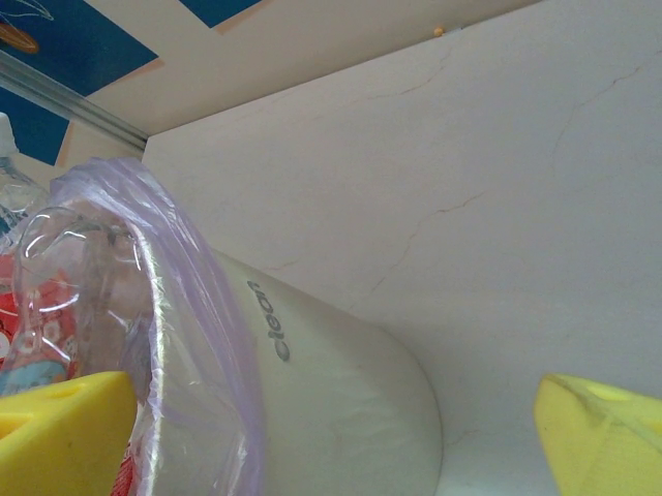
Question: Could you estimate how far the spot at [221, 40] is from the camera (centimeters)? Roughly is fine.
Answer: about 59 centimeters

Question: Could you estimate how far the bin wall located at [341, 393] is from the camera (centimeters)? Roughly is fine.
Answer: about 23 centimeters

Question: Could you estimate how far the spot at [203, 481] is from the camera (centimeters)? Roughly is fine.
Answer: about 13 centimeters

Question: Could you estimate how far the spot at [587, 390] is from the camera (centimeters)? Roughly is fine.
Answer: about 8 centimeters

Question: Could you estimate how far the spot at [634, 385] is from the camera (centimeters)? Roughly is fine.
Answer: about 29 centimeters

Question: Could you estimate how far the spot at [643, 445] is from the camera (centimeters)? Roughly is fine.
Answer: about 6 centimeters

